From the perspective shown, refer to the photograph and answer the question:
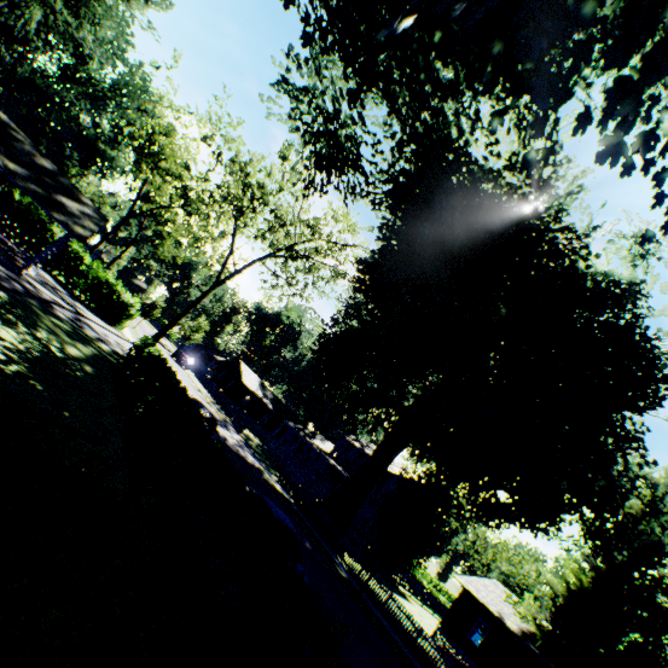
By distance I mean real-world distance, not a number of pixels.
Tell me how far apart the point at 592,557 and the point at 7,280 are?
130 feet

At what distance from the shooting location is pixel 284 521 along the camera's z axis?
513 inches

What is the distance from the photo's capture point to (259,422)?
62.2 meters

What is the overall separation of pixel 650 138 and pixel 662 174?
2.56 metres

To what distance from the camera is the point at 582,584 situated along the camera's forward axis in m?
26.5

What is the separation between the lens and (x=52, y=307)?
21452 millimetres

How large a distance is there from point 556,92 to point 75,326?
24885 millimetres

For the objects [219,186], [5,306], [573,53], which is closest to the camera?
[573,53]

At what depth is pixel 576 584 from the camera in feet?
88.2

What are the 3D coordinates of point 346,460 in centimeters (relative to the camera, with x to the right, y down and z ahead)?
(153, 1571, 4673)

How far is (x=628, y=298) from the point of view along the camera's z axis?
75.0 ft

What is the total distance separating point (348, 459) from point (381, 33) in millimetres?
46721

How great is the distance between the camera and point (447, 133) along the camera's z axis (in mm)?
16439

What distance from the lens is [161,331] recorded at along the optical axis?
36923mm

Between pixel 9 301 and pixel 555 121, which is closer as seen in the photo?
pixel 555 121

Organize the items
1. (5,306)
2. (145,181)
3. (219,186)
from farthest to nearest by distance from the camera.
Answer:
(145,181) → (219,186) → (5,306)

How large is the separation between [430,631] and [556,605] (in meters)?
10.4

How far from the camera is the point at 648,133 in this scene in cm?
294

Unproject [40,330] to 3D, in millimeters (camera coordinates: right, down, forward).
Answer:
(-11996, -86, 15983)

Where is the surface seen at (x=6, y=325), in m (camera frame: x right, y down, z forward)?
(-11.15, -0.24, 13.34)

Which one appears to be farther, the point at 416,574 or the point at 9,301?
the point at 416,574

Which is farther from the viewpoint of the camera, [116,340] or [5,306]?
[116,340]

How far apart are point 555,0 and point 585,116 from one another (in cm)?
108
